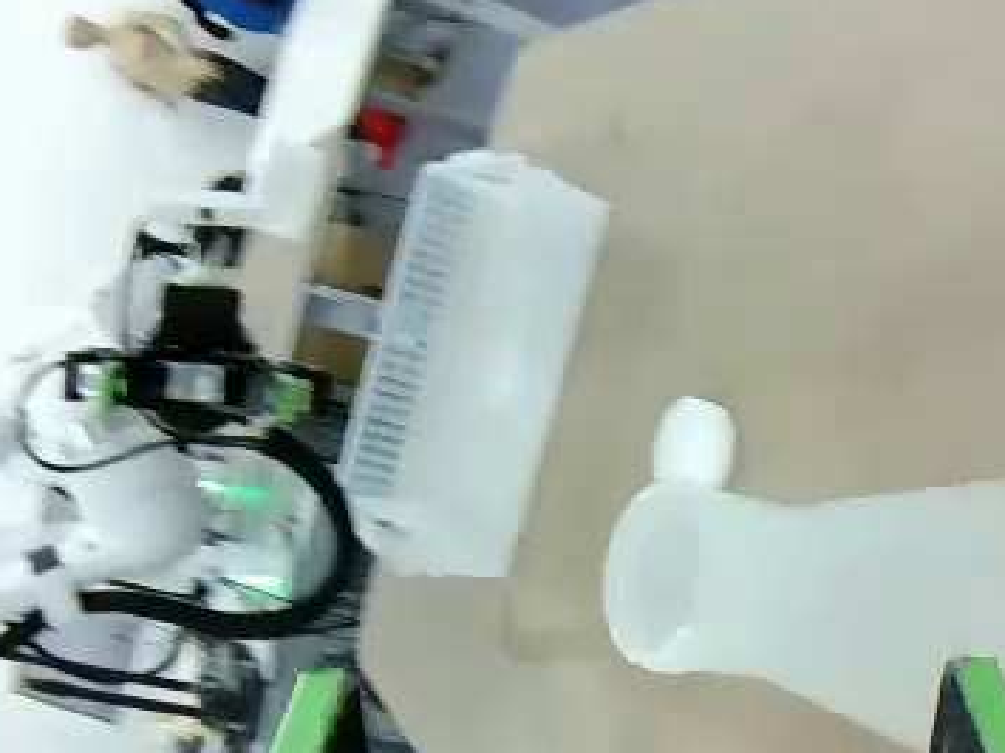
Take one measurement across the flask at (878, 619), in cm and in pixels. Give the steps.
Actual size ≈ 6.7 cm
Edges: (856, 723), (907, 491)
Apparent size = √((907 − 856)² + (723 − 491)²) = 238 px
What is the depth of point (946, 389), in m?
0.396
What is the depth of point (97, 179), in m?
3.404
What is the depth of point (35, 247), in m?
3.352
